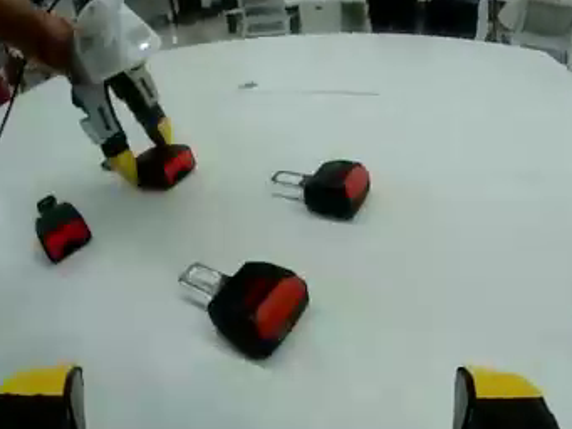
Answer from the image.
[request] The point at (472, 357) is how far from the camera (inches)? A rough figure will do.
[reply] roughly 10 inches
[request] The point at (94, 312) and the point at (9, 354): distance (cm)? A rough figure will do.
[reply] roughly 10 centimeters
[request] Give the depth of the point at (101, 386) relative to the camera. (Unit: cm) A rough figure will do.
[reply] roughly 23 centimeters
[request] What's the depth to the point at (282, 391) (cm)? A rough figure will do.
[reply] roughly 24 centimeters
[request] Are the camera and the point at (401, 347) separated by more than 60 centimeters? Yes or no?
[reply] no
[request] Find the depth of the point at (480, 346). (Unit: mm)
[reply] roughly 265 millimeters
